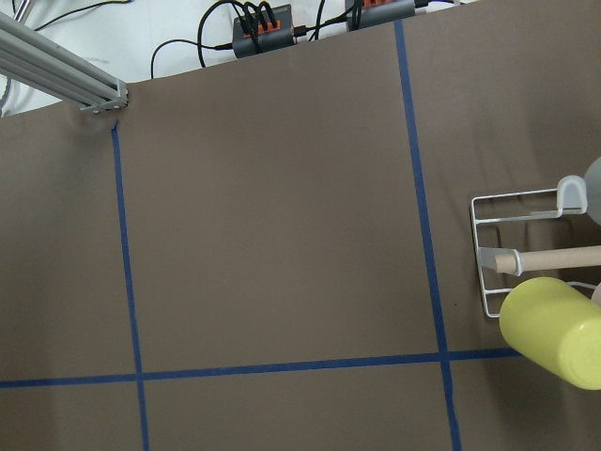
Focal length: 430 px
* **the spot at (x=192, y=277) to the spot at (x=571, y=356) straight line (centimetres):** 42.6
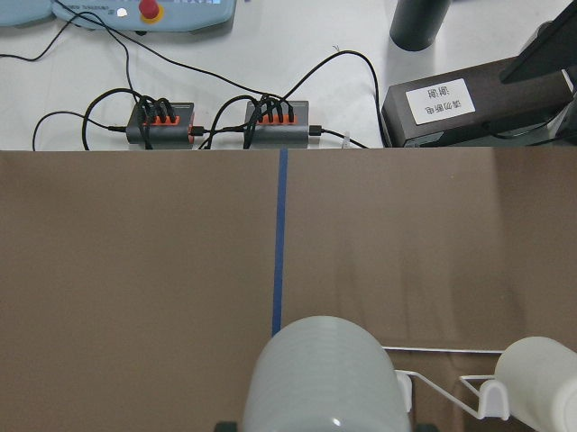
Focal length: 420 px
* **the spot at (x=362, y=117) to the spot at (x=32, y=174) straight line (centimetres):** 45.8
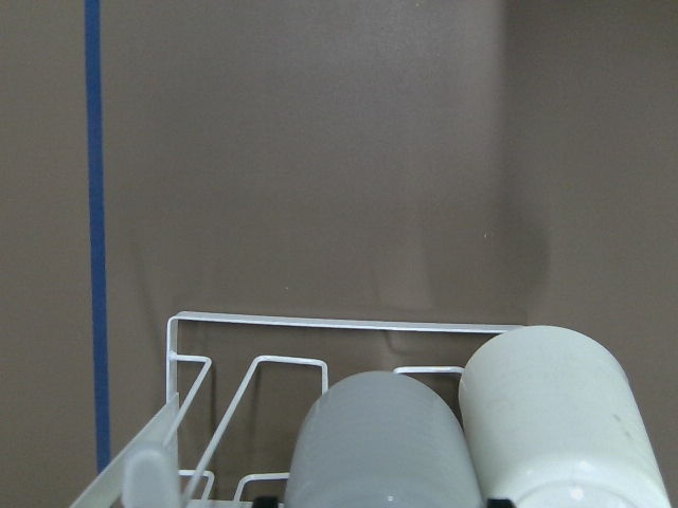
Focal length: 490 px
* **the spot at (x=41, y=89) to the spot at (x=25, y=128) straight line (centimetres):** 2.7
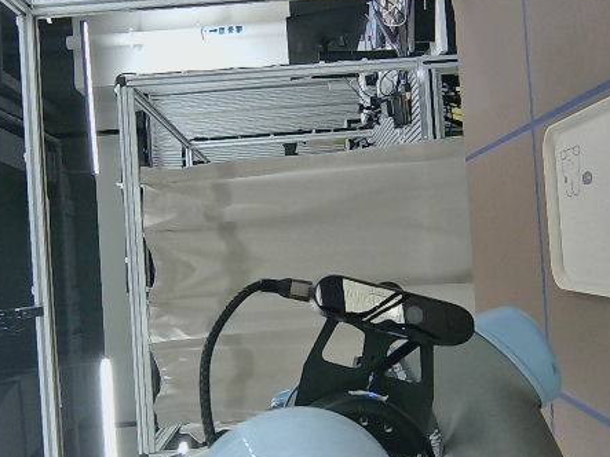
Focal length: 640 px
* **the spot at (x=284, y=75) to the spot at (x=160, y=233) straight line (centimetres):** 63.7
